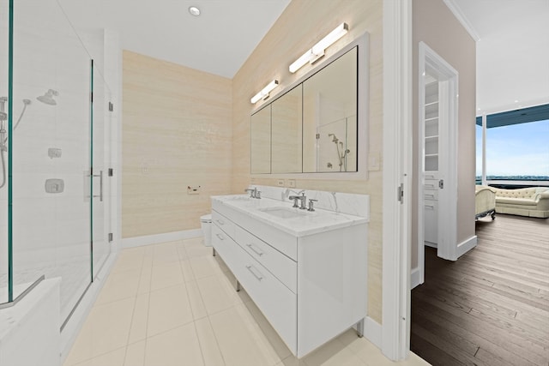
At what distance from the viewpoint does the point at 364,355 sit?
1.17 meters

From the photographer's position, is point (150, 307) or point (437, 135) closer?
point (150, 307)

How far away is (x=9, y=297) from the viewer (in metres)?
0.80

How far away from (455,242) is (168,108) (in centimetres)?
410

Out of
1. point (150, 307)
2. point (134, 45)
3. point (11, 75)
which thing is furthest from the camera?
point (134, 45)

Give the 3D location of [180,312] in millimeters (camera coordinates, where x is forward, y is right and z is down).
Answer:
(1534, -694, 957)

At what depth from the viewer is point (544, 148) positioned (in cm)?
563

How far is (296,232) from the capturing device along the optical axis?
3.22 ft

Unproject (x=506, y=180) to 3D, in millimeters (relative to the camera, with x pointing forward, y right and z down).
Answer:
(6535, 7300, -81)

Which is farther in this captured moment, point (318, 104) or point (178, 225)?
point (178, 225)

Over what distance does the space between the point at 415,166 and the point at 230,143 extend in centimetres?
274

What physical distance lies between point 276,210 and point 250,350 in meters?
0.97

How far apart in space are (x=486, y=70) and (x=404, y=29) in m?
4.25

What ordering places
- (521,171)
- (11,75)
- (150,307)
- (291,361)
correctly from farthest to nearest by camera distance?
(521,171) > (150,307) > (291,361) > (11,75)

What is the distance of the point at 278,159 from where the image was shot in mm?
2311

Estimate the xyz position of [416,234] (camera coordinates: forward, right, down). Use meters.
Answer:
(1.87, 1.28, 0.46)

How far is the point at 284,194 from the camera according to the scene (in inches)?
82.3

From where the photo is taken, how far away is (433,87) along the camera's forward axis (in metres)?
2.83

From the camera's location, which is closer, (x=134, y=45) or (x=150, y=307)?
(x=150, y=307)

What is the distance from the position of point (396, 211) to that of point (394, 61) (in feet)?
2.66

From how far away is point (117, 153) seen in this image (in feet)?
8.82

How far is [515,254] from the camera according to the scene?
2555 mm

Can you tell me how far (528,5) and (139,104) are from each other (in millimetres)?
4739
